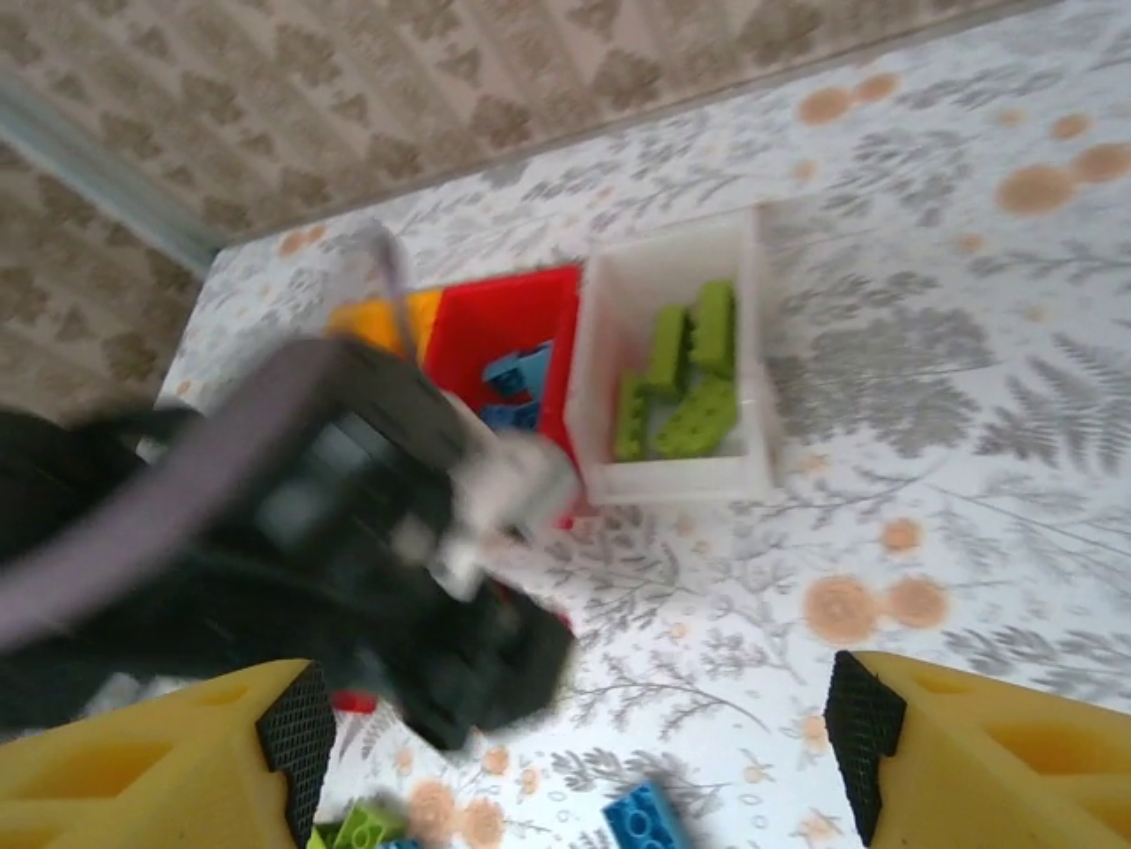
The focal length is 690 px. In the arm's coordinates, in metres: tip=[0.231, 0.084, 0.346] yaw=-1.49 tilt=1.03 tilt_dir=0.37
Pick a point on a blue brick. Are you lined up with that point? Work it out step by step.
Blue brick: at (642, 821)
Going straight down, the gripper lands at: (857, 780)
Offset right in the picture ≈ -0.114 m
Offset up in the picture ≈ -0.016 m
Picture right, in the arm's axes = (cos(yaw), sin(yaw)) = (cos(-1.49), sin(-1.49)) = (0.081, -0.997)
Picture up, in the arm's axes = (-sin(yaw), cos(yaw)) = (0.997, 0.081)
Move = offset right * picture right + offset up * picture up = -0.114 * (0.081, -0.997) + (-0.016) * (0.997, 0.081) = (-0.025, 0.112) m
New position = tip + move = (0.231, 0.084) + (-0.025, 0.112) = (0.206, 0.196) m
Distance to move = sqrt((-0.025)^2 + 0.112^2) = 0.115 m
Lined up (within 0.02 m)? 0.115 >= 0.02, so no
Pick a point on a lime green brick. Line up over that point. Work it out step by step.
Lime green brick: at (713, 335)
Going straight down, the gripper lands at: (857, 780)
Offset right in the picture ≈ -0.032 m
Offset up in the picture ≈ 0.270 m
Picture right, in the arm's axes = (cos(yaw), sin(yaw)) = (cos(-1.49), sin(-1.49)) = (0.081, -0.997)
Picture up, in the arm's axes = (-sin(yaw), cos(yaw)) = (0.997, 0.081)
Move = offset right * picture right + offset up * picture up = -0.032 * (0.081, -0.997) + 0.270 * (0.997, 0.081) = (0.267, 0.054) m
New position = tip + move = (0.231, 0.084) + (0.267, 0.054) = (0.498, 0.138) m
Distance to move = sqrt(0.267^2 + 0.054^2) = 0.272 m
Lined up already (within 0.02 m)? 0.272 >= 0.02, so no
